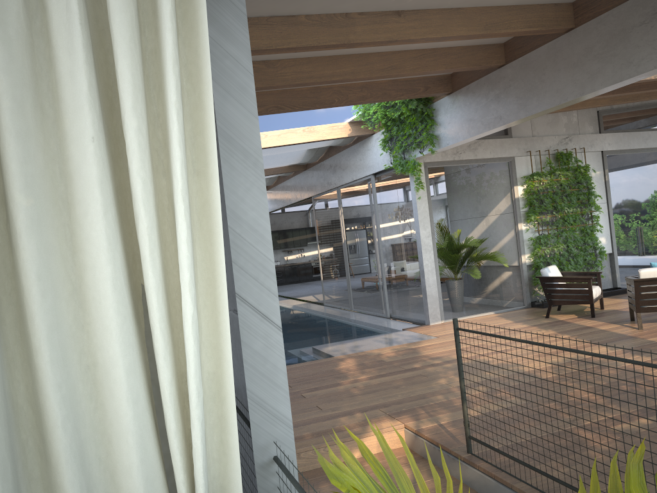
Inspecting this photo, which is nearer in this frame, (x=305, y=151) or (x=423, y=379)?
(x=423, y=379)

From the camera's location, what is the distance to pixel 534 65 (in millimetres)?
6376

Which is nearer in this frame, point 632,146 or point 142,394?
point 142,394

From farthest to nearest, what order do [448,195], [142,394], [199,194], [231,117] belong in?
[448,195]
[231,117]
[199,194]
[142,394]

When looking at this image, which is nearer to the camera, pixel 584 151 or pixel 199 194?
pixel 199 194

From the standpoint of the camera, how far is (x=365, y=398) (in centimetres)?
543

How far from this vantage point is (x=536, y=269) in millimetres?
10121

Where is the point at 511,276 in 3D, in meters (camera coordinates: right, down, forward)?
(3.18, 0.52, 9.89)

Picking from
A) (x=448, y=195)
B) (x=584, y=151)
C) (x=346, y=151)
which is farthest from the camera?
(x=346, y=151)

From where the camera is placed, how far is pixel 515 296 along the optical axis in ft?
32.5

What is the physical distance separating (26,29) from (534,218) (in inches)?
367

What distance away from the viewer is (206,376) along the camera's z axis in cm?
170

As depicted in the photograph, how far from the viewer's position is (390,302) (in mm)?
10790

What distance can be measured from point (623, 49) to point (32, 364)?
18.3 ft

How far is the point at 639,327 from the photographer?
7123 mm

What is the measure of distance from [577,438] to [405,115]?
562cm

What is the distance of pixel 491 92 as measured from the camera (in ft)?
23.4

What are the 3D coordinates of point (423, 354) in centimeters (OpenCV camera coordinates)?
(119, 134, 708)

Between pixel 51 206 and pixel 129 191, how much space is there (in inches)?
9.1

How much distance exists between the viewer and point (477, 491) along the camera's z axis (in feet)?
11.9

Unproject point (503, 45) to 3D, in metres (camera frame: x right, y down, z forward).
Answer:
(2.12, -2.43, 6.86)

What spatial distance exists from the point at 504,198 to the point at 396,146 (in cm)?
215

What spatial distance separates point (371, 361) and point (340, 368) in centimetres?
42
